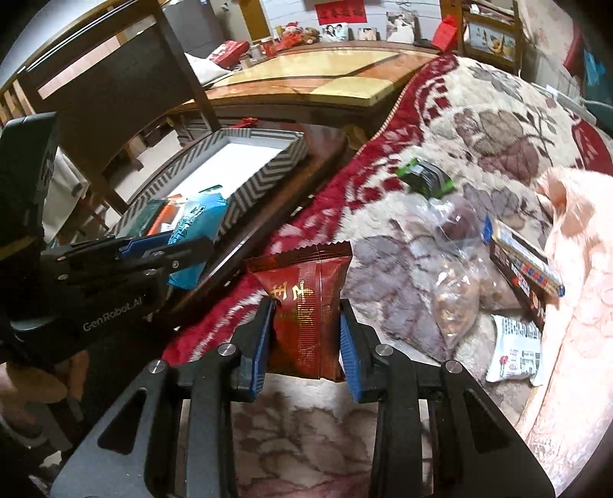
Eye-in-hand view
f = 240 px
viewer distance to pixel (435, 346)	15.8 centimeters.
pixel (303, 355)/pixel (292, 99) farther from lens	Pixel (292, 99).
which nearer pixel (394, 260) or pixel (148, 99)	Pixel (394, 260).
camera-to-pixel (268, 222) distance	28.2 centimeters.
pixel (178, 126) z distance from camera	121.1 centimeters.
